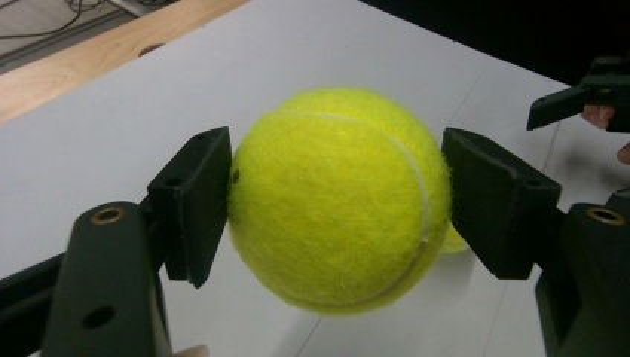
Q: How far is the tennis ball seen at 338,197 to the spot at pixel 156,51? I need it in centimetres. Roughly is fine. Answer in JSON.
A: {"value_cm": 36}
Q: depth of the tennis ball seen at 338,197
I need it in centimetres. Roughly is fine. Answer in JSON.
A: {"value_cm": 6}
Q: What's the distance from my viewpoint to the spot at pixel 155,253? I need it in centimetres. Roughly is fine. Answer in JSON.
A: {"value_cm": 7}
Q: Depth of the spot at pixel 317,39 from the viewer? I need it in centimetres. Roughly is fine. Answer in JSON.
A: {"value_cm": 40}
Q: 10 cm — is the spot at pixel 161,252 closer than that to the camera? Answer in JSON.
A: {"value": true}
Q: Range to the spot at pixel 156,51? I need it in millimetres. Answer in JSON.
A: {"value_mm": 347}
